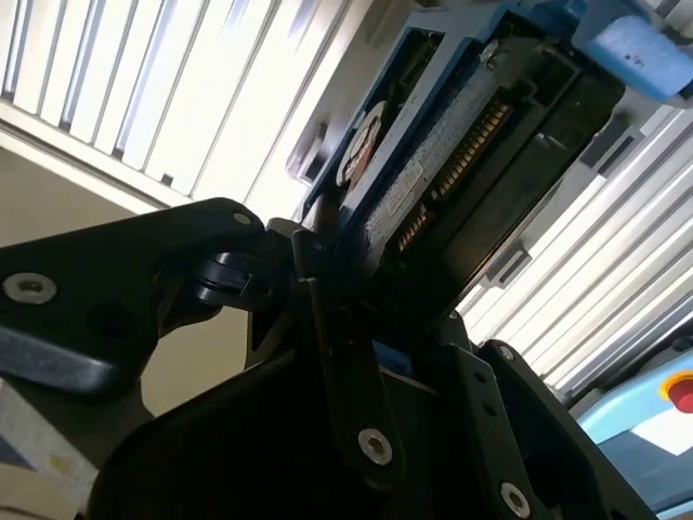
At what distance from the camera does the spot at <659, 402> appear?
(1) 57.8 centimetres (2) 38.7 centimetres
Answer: 2
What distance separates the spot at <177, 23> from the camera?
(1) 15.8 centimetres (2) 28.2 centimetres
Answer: 2
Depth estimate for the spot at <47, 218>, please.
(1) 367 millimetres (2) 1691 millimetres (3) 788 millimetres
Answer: 1
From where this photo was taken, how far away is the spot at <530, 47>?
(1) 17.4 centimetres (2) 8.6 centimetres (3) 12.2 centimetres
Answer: 2
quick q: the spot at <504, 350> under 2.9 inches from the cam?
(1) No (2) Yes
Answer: 1
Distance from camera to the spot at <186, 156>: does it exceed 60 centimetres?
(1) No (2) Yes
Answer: 1
